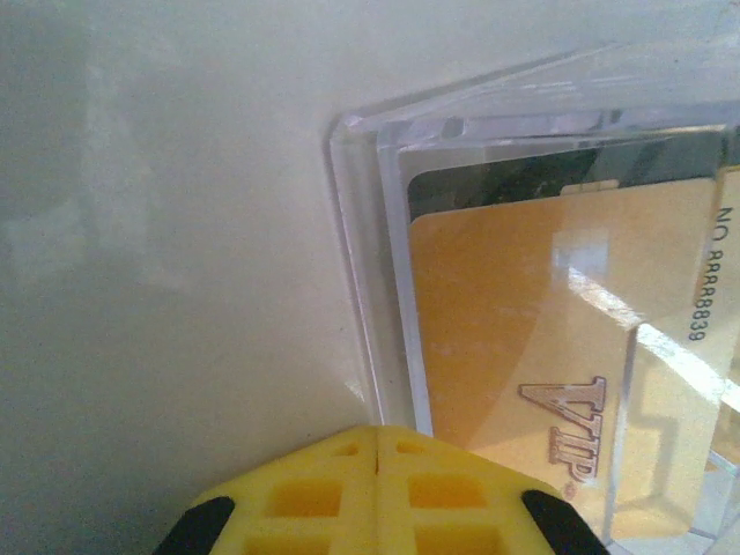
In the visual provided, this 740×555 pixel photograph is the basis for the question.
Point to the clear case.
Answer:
(356, 231)

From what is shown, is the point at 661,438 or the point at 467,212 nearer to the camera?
the point at 467,212

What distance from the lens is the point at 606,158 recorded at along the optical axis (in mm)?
66

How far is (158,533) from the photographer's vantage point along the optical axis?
0.214 feet

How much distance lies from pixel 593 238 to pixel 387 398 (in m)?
0.05

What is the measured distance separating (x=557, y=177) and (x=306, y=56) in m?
0.04

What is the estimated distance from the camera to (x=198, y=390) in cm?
6.4

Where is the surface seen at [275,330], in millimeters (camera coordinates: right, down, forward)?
(-15, 8, 70)

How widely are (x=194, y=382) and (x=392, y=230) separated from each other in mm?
36

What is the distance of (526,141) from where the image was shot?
0.07m

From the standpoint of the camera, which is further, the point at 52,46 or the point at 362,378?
the point at 362,378

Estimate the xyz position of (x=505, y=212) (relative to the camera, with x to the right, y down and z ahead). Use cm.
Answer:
(2.1, -1.0, 6.9)

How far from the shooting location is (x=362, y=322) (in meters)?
0.08

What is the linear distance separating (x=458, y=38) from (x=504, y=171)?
3.0cm

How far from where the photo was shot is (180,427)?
2.50 inches

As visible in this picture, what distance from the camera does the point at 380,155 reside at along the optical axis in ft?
0.23

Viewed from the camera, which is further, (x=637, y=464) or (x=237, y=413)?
(x=637, y=464)

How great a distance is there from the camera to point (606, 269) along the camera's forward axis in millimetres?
74
